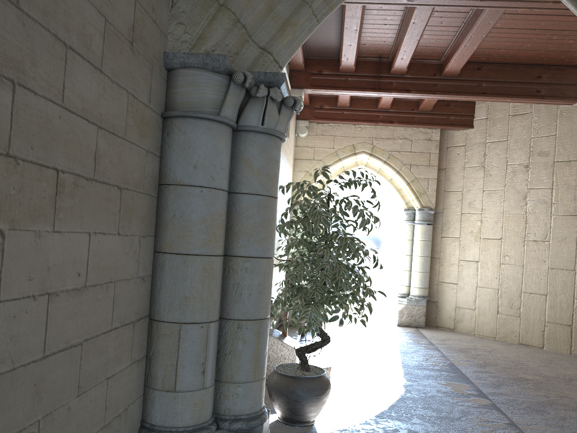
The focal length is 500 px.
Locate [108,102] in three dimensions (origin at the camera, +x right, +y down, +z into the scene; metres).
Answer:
(-0.47, -0.36, 1.31)

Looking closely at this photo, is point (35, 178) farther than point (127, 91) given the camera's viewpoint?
No

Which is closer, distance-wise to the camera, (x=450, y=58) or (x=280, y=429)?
(x=280, y=429)

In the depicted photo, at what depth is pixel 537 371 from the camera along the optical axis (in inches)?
198

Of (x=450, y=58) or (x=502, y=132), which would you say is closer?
(x=450, y=58)

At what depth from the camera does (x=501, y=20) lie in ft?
15.3

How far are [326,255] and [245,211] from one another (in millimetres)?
1119

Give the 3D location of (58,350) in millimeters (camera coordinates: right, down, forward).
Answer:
(-529, 254, 1147)

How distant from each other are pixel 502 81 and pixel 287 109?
471cm

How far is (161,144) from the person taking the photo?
68.0 inches

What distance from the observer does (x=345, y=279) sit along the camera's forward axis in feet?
10.4

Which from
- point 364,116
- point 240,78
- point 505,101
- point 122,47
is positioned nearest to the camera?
point 122,47

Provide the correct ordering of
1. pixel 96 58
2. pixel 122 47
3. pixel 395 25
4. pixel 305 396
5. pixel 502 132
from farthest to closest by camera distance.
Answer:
pixel 502 132 > pixel 395 25 > pixel 305 396 > pixel 122 47 > pixel 96 58

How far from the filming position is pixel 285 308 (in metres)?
3.29

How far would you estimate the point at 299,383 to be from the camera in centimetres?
298

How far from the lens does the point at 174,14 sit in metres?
1.72

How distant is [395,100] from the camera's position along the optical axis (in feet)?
23.8

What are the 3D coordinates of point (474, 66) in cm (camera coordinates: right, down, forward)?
(214, -199, 573)

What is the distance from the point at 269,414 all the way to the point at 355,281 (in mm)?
1286

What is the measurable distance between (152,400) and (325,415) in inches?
73.0

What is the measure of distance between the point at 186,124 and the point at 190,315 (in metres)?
0.64

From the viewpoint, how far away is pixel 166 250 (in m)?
1.69

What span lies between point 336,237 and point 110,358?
69.3 inches
